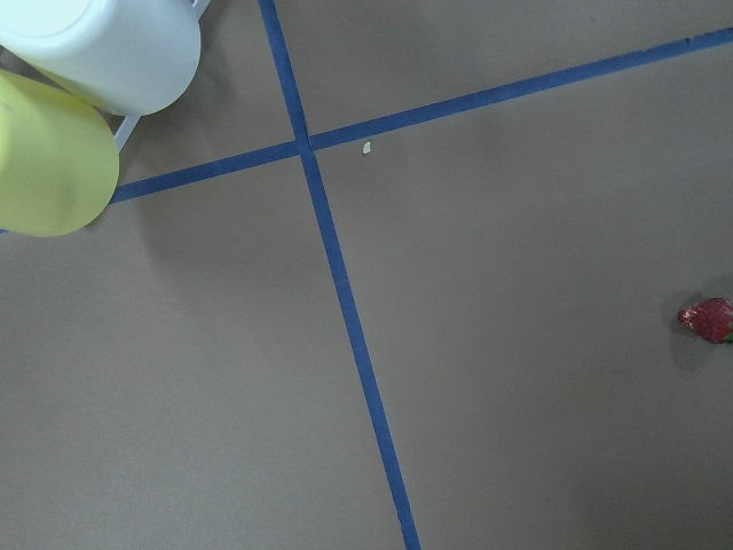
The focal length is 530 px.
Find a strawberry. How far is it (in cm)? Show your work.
Position in the image: (710, 320)
Edges: (705, 299), (705, 339)
Apparent size = 339 - 299 = 40 px
Real size ≈ 2.6 cm
Depth = focal length × real size / apparent size = 530 × 2.6 / 40 = 34.5 cm
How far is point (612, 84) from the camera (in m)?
0.350
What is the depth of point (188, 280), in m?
0.346
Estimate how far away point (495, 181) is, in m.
0.350
